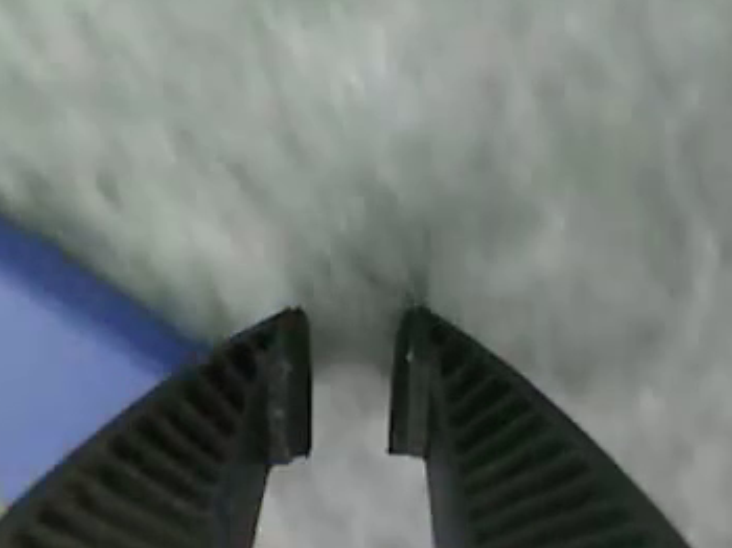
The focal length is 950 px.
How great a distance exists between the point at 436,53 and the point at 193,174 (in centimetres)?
3.1

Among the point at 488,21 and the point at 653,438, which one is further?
the point at 653,438

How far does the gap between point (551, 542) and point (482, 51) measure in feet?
0.163

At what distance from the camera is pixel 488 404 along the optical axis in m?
0.107

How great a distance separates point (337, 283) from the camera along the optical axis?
0.383 ft

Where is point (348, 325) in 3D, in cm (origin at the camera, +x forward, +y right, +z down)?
(12.0, -0.2, 0.6)

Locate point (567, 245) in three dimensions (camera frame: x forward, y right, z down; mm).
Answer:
(113, 24, -3)

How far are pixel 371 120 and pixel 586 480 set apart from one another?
0.143 feet

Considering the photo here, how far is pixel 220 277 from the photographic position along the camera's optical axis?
0.383 feet

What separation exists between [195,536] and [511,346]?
0.048 metres

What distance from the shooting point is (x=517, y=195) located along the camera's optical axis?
11.0cm

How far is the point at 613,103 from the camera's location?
10.3cm

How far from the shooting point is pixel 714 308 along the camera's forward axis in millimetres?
116

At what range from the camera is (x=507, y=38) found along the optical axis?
10.0 cm

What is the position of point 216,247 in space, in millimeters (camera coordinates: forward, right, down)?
(114, -18, -3)

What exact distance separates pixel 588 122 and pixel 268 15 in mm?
37

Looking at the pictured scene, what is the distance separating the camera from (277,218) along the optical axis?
0.112m

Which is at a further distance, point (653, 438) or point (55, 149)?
point (653, 438)

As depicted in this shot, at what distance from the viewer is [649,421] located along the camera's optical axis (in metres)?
0.126

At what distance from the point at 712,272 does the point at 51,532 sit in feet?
0.255
